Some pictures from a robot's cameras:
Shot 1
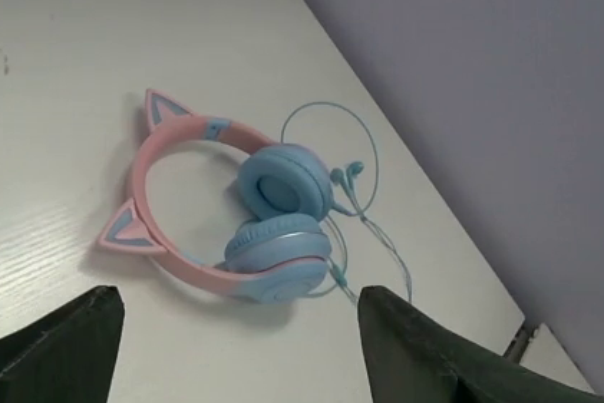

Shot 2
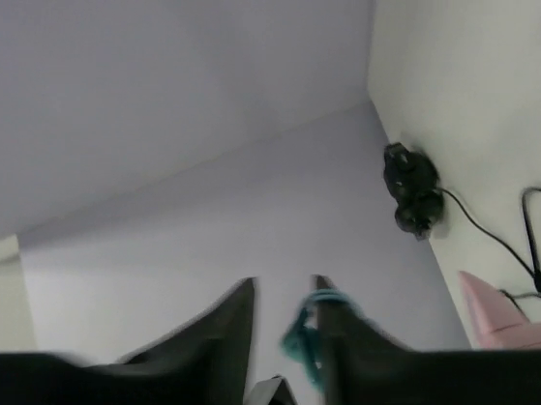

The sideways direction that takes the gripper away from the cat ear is left.
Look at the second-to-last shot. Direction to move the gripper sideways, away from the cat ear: right.
